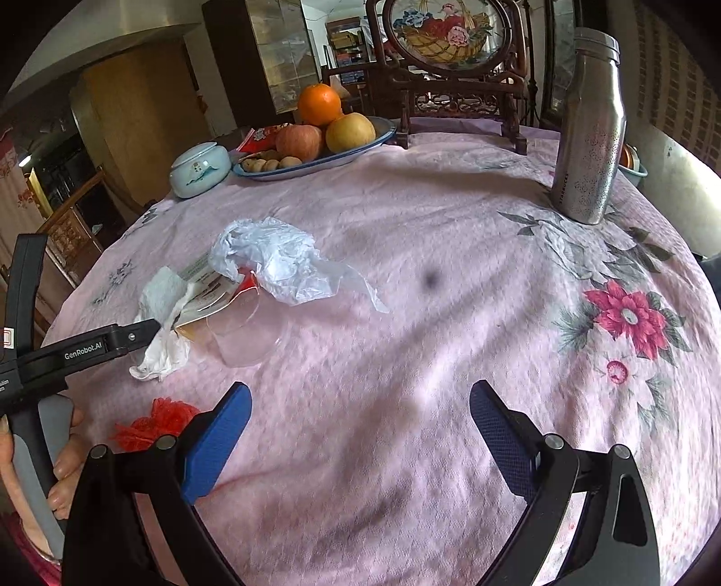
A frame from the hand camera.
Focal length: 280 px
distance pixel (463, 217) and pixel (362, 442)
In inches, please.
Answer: It comes to 8.0 inches.
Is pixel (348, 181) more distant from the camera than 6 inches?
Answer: yes
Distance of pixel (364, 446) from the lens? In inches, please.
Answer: Estimated at 4.8 inches.
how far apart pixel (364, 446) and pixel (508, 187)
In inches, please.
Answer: Best guess: 11.7 inches.
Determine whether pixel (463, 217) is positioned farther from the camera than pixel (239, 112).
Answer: no
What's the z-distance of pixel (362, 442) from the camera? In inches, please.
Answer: I'd estimate 4.9 inches.
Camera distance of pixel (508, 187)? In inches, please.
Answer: Roughly 10.3 inches from the viewpoint.
